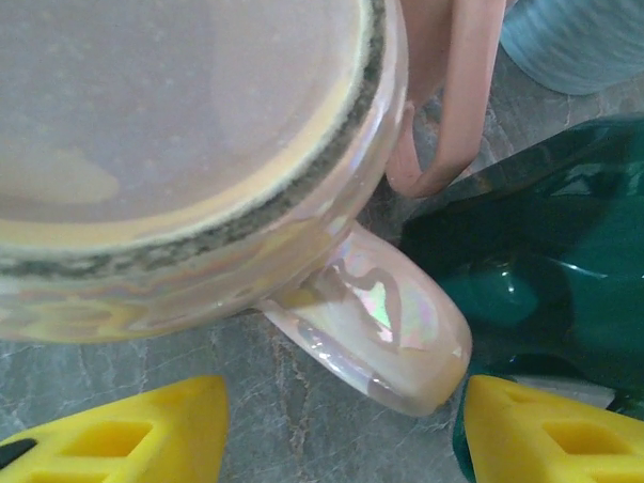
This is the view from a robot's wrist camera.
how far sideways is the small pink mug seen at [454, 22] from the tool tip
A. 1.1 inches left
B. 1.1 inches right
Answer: B.
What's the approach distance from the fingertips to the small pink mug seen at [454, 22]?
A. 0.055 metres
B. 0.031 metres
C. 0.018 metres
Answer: A.
